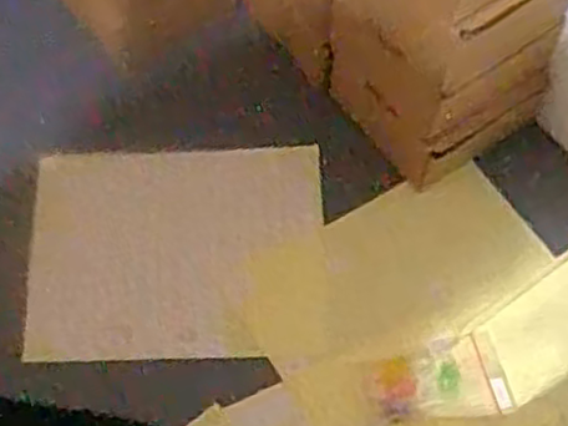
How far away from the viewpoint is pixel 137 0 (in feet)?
2.124

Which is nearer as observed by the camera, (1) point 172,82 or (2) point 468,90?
(2) point 468,90

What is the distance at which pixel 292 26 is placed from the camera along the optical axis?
64.1cm

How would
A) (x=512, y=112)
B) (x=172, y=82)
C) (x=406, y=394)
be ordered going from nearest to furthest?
(x=406, y=394) < (x=512, y=112) < (x=172, y=82)

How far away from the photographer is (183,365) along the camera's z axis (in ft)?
1.881

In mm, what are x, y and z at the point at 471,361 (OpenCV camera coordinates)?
(119, 95, 569)

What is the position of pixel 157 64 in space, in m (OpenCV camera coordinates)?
(-0.096, -0.113, 0.676)

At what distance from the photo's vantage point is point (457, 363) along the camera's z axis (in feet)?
1.862

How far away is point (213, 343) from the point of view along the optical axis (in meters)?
0.578

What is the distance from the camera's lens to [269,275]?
59.8 cm

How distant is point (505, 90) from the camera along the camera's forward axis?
59.2 centimetres

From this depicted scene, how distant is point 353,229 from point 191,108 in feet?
0.552

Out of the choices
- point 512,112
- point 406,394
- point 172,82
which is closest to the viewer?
point 406,394

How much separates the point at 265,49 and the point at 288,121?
5.6 cm

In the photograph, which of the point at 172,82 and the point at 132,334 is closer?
the point at 132,334

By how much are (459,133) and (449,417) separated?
0.185m

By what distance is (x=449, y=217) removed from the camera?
2.035 ft

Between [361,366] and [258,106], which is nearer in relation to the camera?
[361,366]

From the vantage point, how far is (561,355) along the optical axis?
0.575m

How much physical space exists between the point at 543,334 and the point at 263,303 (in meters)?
0.182

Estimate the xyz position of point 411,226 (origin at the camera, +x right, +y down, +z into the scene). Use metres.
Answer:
(0.088, 0.010, 0.619)

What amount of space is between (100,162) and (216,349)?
16.1cm

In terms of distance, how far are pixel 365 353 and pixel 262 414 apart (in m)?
0.078
